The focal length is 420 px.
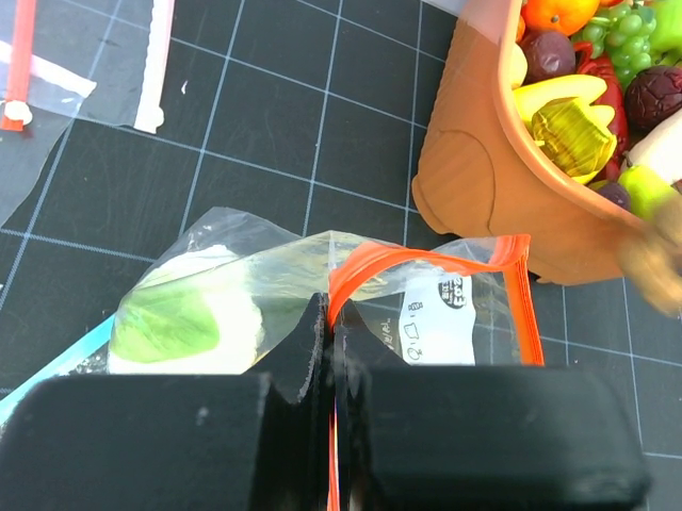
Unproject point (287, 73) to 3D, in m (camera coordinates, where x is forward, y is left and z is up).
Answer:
(0.428, 0.056, 0.189)

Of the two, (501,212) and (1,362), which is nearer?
(1,362)

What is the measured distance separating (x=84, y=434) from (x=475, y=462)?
0.029m

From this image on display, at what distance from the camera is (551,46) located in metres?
0.392

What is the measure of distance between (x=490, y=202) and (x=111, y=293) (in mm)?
309

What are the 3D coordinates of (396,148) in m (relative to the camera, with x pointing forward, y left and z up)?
(0.453, -0.059, 0.118)

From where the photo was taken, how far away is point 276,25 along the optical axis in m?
0.440

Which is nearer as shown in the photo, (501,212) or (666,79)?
(501,212)

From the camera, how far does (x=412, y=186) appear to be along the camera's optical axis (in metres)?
0.438

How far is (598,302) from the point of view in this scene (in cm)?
50.3

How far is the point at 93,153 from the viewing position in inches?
13.27

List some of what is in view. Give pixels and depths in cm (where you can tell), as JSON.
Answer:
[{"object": "teal strip", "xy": [62, 363], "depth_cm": 29.0}, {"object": "zip-top bag", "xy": [277, 287]}, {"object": "white label", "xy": [439, 311]}, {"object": "basket", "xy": [469, 202], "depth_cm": 36.5}, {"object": "red-orange zipper", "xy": [437, 256]}, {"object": "cauliflower", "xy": [181, 319]}]

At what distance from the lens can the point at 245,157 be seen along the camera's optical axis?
38.6cm

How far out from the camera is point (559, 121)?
263 millimetres

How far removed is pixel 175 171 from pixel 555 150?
0.297 metres

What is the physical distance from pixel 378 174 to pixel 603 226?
210mm

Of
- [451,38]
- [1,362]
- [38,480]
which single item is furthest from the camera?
[451,38]

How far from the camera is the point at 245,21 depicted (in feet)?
1.400
